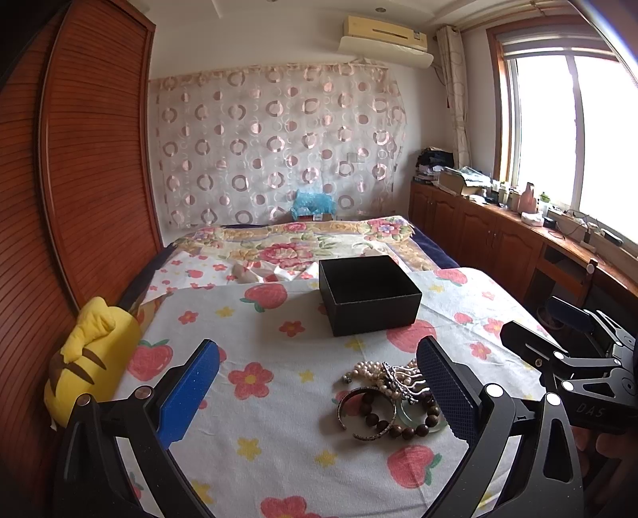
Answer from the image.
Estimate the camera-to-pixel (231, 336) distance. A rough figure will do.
About 33 centimeters.
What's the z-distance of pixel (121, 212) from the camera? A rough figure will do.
About 80 centimeters.
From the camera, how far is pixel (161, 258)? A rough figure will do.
About 103 centimeters.
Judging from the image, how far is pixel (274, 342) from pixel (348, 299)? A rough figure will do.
About 15 centimeters.
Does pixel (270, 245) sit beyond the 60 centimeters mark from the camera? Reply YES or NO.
YES.
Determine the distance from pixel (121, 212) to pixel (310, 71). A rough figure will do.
About 184 centimeters.
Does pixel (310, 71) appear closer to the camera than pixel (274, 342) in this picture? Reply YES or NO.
NO.
